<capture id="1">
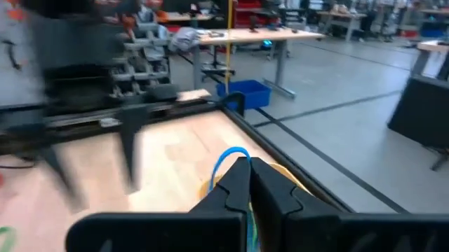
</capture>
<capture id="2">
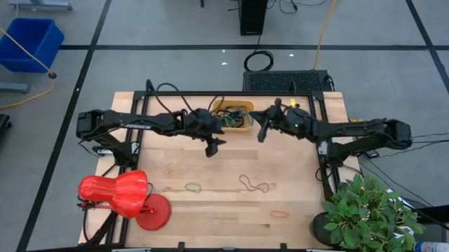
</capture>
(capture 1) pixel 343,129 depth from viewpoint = 2.3m
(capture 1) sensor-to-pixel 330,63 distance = 4.4m
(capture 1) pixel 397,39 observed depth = 5.6m
